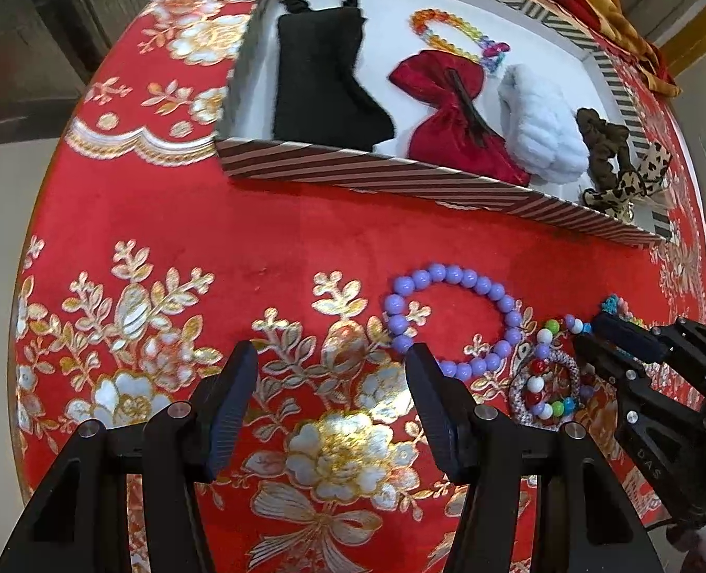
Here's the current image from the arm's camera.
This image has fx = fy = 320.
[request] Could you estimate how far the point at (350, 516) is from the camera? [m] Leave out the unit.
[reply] 0.135
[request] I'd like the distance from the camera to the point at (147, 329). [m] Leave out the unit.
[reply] 0.129
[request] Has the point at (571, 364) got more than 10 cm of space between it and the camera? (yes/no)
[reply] yes
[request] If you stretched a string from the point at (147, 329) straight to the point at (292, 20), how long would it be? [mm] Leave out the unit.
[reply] 171
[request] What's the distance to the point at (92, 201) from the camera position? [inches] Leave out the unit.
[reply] 4.9
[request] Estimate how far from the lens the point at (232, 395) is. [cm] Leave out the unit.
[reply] 8.8
